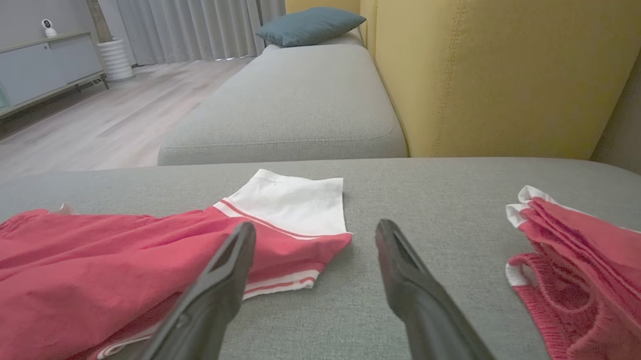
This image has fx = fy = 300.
Operator: How far off is the spot at (404,47) from whoever took this picture?
Robot: 74.1 cm.
Operator: The spot at (72,181): less than 30 cm from camera? Return a boolean.
Robot: False
Operator: How far is the spot at (72,102) from where the picture was taken?
Robot: 248.4 cm.
Operator: Say whether the spot at (31,49) sits closer to the lens than the spot at (429,247) does. Return a boolean.
Robot: False
Operator: From this vantage point, how far off is the spot at (161,54)?
Robot: 372.8 cm.
Operator: Find out if the spot at (130,343) is farther than 40 cm from the camera
Return a boolean.
Robot: False
